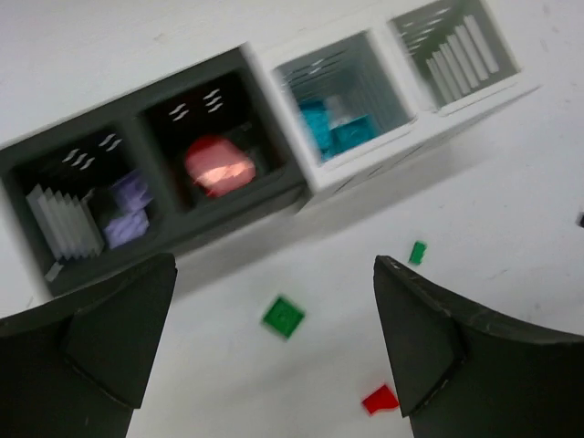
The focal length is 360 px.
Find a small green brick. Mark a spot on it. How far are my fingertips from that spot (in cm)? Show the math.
Where the fingertips would meet: at (272, 262), depth ≈ 14.9 cm
Small green brick: at (283, 318), depth ≈ 34.5 cm
Ahead = object depth - fingertip depth = 34.5 - 14.9 = 19.6 cm
Right of the fingertips ≈ 0.4 cm
Down from the fingertips ≈ 7.6 cm
Distance = √(ahead² + right² + down²) = √(19.6² + 0.4² + 7.6²) = 21.0 cm
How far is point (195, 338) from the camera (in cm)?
35.6
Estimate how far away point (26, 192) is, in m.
0.236
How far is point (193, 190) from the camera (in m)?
0.322
